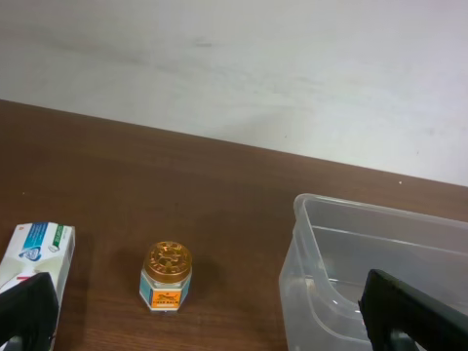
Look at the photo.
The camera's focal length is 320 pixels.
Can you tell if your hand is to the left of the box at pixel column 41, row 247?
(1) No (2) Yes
(1)

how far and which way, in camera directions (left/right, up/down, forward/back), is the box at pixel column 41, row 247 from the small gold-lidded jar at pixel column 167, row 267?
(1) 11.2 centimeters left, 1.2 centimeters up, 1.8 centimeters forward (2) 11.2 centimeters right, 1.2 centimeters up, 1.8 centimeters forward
(1)

